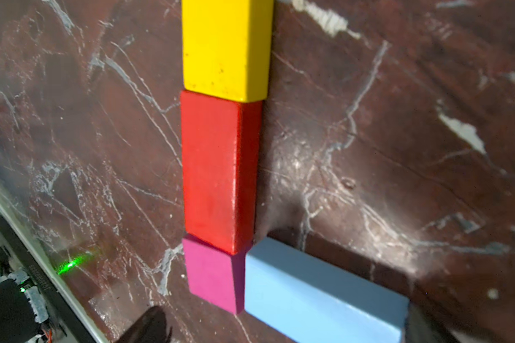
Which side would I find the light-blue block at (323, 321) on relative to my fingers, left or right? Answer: Right
